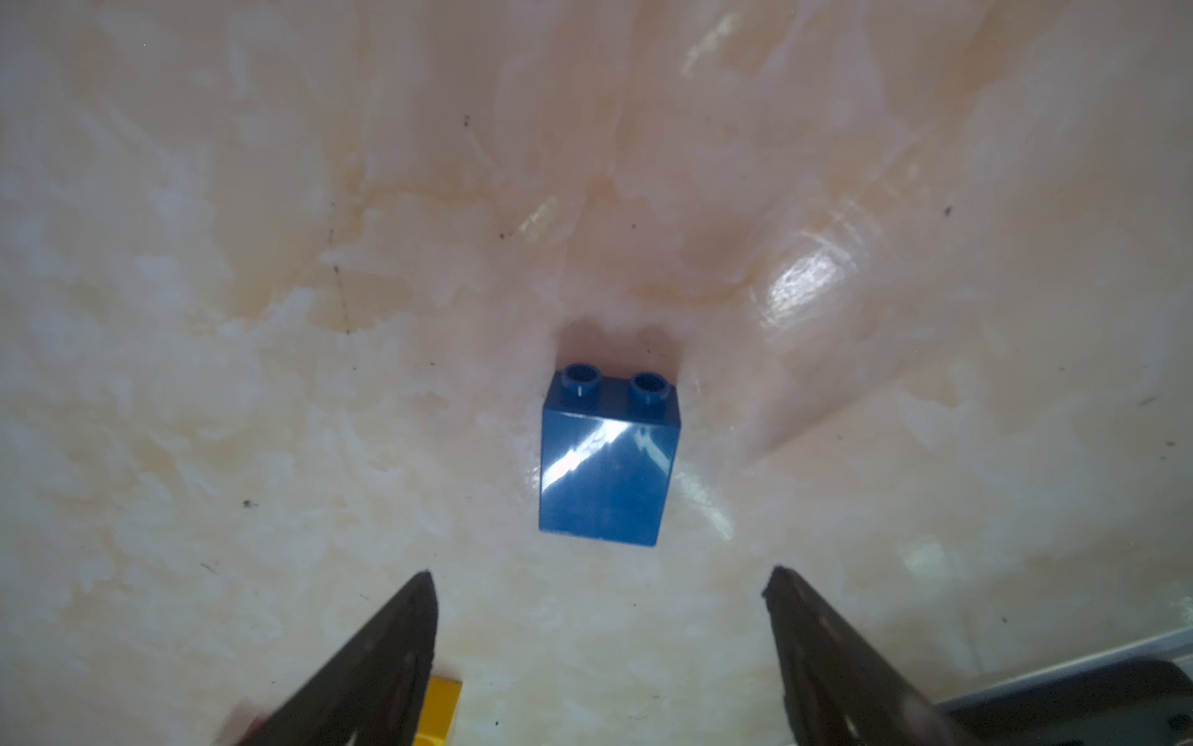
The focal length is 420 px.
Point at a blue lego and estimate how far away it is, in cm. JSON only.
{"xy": [611, 421], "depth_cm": 9.3}
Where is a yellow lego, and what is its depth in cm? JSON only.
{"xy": [441, 697], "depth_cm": 17.3}
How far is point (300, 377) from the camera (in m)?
0.12
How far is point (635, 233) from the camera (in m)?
0.09
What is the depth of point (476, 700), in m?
0.18
